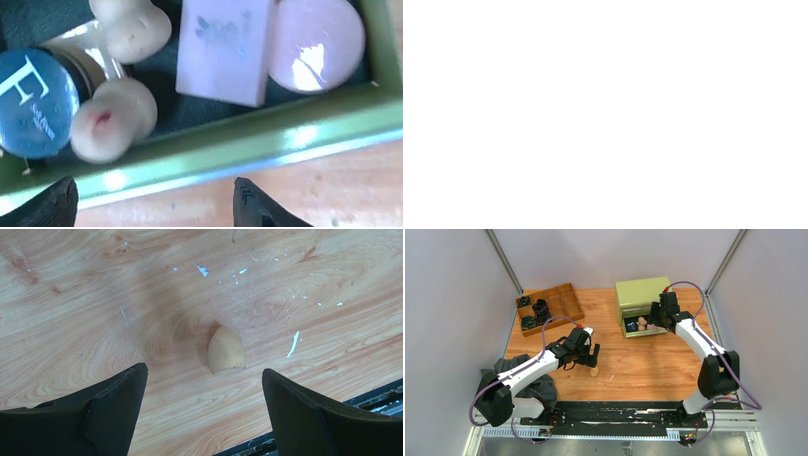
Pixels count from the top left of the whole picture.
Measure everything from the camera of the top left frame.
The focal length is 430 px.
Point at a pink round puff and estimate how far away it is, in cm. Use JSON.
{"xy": [314, 40], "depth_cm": 22.5}
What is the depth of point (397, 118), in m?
0.192
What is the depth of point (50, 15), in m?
0.267
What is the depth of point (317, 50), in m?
0.226
